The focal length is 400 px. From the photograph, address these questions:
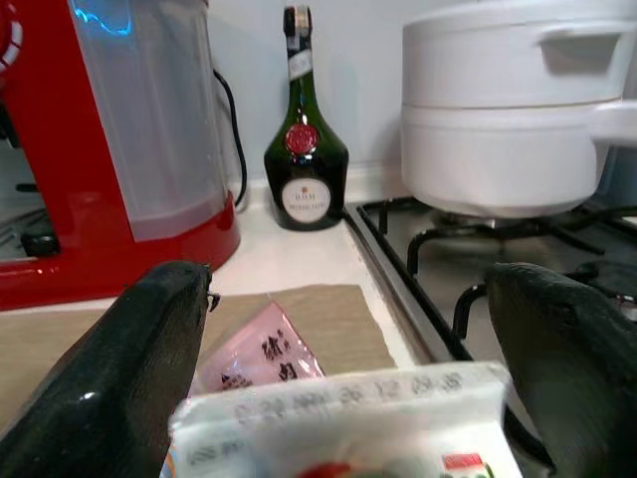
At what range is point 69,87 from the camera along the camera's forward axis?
0.291 metres

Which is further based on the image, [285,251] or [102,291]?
[285,251]

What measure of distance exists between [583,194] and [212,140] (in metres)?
0.333

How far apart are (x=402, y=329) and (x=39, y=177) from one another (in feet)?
0.983

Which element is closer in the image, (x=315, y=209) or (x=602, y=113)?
(x=602, y=113)

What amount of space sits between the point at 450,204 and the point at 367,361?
0.515ft

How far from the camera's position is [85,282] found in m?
0.347

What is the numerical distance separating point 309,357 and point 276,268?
25.0 centimetres

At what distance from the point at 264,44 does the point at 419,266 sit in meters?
0.318

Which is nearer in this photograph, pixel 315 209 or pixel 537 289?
pixel 537 289

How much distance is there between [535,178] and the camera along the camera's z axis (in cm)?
31.9

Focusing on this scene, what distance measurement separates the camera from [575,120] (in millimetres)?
305

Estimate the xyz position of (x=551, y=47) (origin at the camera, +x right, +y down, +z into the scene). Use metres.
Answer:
(0.166, -0.132, 0.284)

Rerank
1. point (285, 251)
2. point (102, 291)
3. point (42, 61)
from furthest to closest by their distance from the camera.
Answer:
point (285, 251)
point (102, 291)
point (42, 61)

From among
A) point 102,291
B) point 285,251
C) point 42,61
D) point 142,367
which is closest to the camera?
point 142,367

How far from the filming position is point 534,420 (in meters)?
0.081

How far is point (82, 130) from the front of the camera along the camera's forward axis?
304 millimetres

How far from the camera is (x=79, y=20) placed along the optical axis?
27.8 cm

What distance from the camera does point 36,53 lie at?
28.0 cm

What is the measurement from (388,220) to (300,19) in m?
0.231

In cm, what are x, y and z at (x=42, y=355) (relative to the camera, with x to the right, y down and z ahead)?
(-19.6, 8.6, 28.8)

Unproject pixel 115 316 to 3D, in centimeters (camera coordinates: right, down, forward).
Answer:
(-3.3, 1.4, 6.7)

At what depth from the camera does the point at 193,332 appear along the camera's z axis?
0.087m
